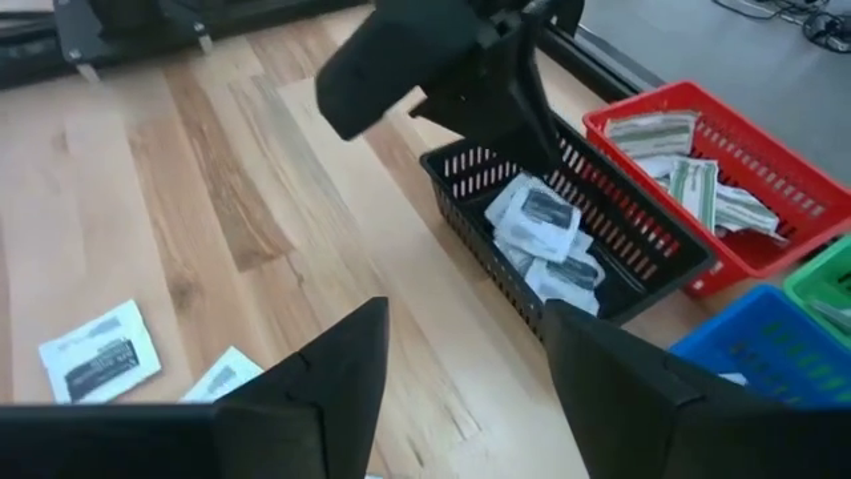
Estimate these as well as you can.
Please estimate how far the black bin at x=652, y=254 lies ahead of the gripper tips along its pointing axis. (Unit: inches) Roughly 6.3 inches
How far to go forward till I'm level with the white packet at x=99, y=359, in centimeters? Roughly 11.4 centimeters
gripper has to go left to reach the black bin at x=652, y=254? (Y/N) N
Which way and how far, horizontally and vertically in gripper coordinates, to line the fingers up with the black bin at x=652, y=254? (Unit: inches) 5.2 inches to the right, then 1.9 inches down
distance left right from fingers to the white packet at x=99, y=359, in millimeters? 204 millimeters to the left
